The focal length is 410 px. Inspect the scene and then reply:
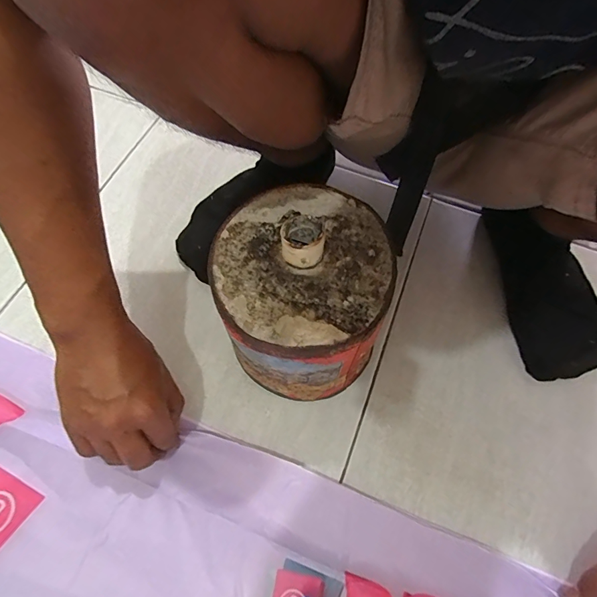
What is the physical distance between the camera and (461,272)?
19.34 inches

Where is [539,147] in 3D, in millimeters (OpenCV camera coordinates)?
(158, -99, 266)

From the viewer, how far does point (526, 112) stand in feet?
0.906

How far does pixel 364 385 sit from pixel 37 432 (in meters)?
0.317

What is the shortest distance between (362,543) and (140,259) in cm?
37.2

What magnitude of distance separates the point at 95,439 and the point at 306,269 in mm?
209

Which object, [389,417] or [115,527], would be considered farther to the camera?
[389,417]

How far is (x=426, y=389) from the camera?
42.0cm

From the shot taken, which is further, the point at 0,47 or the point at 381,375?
the point at 381,375

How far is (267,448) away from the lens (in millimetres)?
388

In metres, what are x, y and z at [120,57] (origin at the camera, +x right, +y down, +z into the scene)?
(-0.079, -0.107, 0.180)

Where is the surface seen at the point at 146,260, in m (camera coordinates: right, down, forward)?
(-0.177, -0.044, 0.474)

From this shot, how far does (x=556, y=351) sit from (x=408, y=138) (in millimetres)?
280

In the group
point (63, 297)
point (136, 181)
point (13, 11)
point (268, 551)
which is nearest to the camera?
point (13, 11)

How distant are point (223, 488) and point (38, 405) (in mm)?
194

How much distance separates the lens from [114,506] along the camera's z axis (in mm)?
357

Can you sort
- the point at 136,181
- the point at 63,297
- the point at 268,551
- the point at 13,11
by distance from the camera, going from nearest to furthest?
the point at 13,11, the point at 63,297, the point at 268,551, the point at 136,181

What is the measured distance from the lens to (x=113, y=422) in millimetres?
307

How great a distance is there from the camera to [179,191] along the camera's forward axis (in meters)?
0.527

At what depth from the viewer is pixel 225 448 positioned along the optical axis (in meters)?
0.381

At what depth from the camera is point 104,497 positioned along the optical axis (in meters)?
0.361

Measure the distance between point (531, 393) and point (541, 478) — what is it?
82 millimetres

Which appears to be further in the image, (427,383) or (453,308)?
(453,308)
